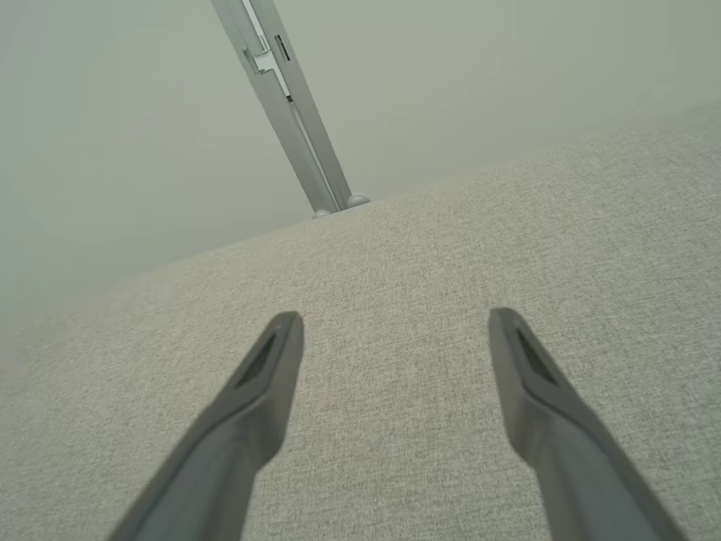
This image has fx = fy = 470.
- distance camera to the point at (x=355, y=41): 67.0 cm
- which farther the point at (x=566, y=197) vs the point at (x=637, y=344): The point at (x=566, y=197)
- viewer distance to the point at (x=314, y=419): 24.3 cm
- the point at (x=148, y=380) camera distance: 32.4 cm
